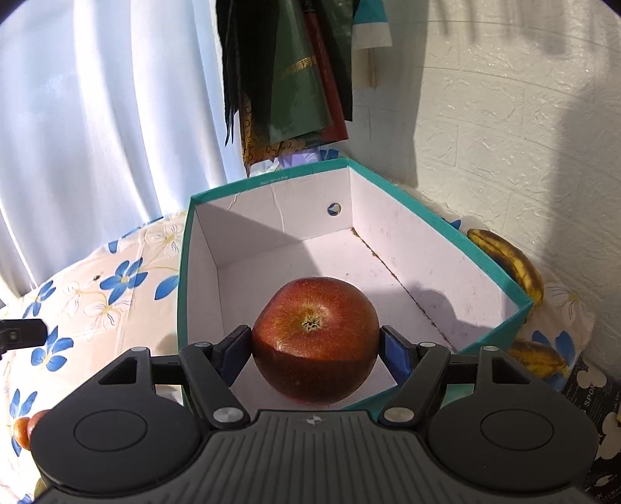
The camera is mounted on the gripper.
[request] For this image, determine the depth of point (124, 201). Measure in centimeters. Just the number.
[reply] 49.0
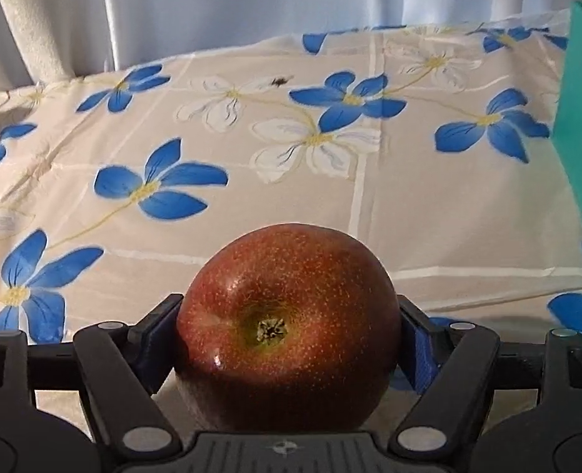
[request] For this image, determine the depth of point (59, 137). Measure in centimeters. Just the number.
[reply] 40.3
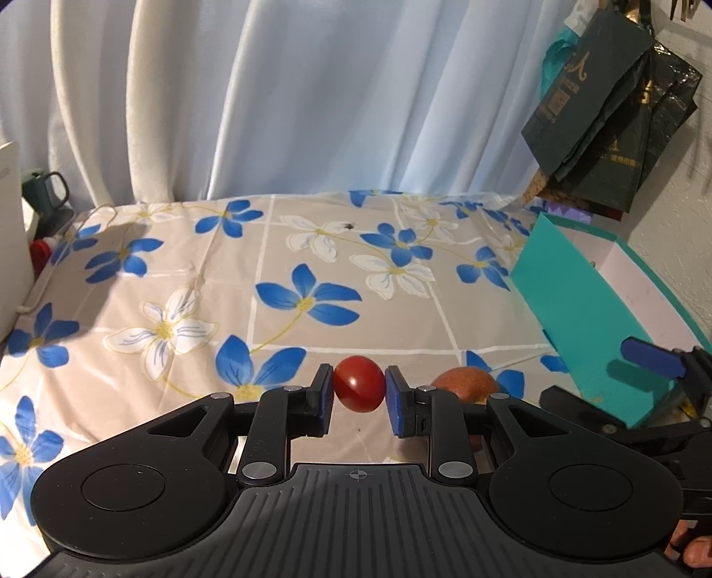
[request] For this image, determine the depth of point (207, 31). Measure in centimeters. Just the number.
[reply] 30.1
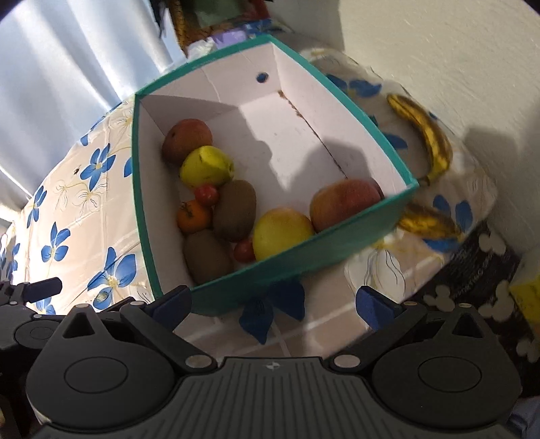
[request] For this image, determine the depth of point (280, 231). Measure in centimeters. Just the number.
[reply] 21.3
